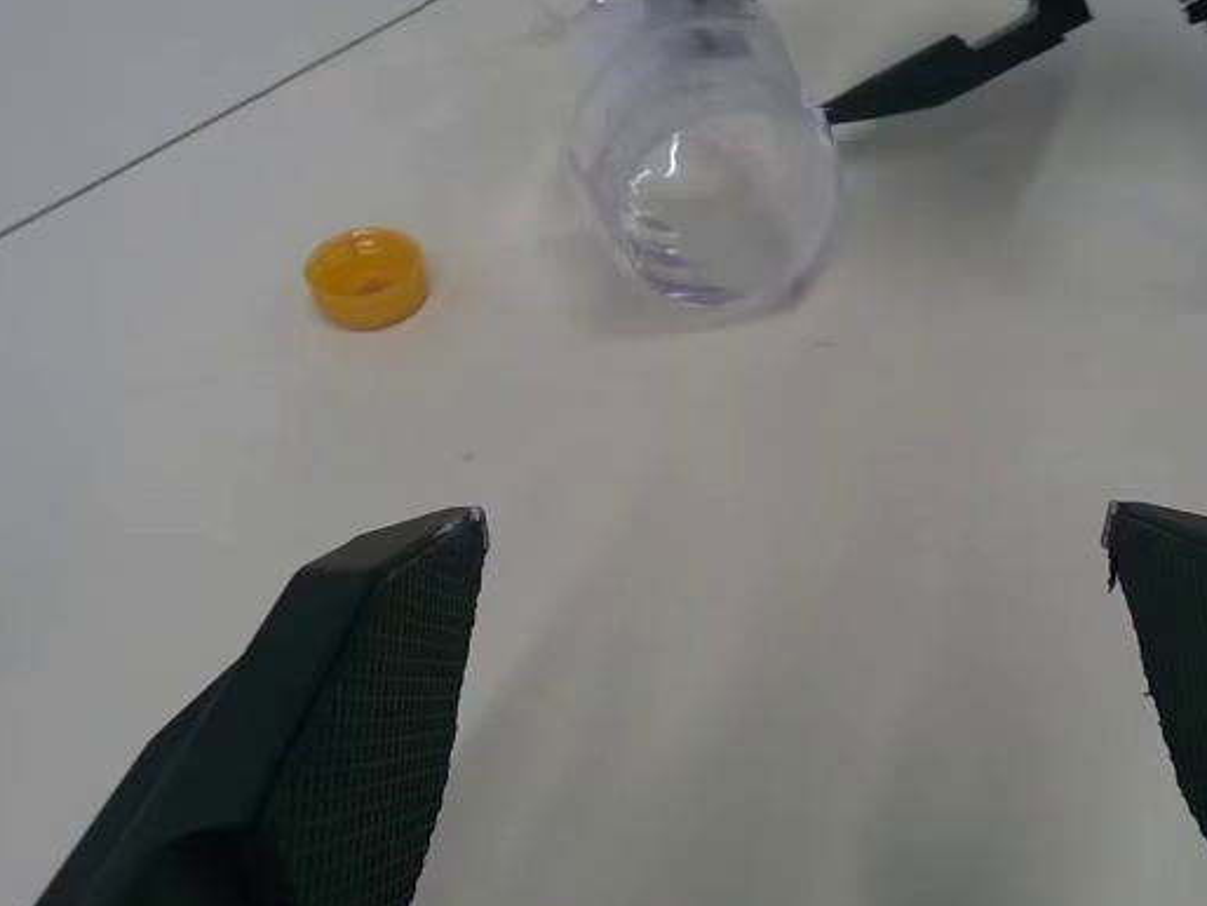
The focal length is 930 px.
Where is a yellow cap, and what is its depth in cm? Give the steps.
Location: (367, 280)
Endpoints: (313, 297), (420, 261)
Size in the image = √((420 - 313)² + (297 - 261)²) = 113 px
Real size ≈ 3.0 cm
Distance = focal length × real size / size in the image = 930 × 3.0 / 113 = 24.7 cm
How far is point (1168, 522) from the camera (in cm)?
9.3
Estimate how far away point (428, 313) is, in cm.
26.8
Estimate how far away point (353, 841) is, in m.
0.067
